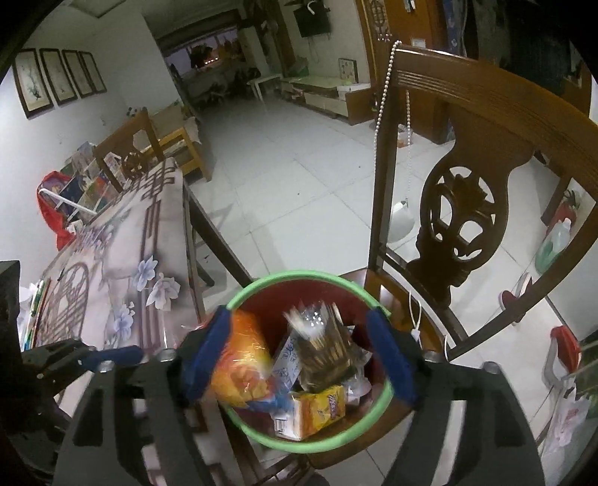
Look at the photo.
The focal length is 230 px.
Query: Based on this photo, what's the distance between point (x=409, y=254) and point (x=250, y=72)? (Unit: feet) Roughly is fine.
Result: About 16 ft, straight-line.
Query: Based on this photo, what's the distance between point (x=141, y=208) and point (x=298, y=93)? (Unit: feet) Roughly is fine.
Result: About 10 ft, straight-line.
Query: Based on this photo, what's the distance between point (x=310, y=118) and point (x=483, y=286)? (Unit: feet) Roughly is fine.
Result: About 8 ft, straight-line.
